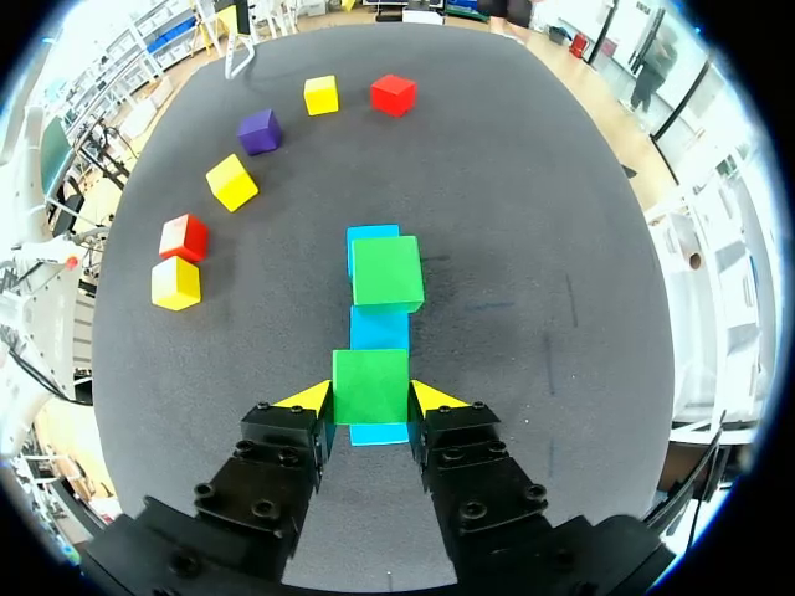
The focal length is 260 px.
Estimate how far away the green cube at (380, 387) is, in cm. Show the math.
Physical size: about 2.8 cm
Edge pixels: (333, 387), (408, 387)
Size in pixels = 408 - 333 = 75 px
Distance = focal length * physical size / size in pixels = 260 * 2.8 / 75 = 9.7 cm
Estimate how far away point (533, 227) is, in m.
0.180
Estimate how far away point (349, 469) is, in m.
0.140
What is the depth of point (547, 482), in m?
0.129
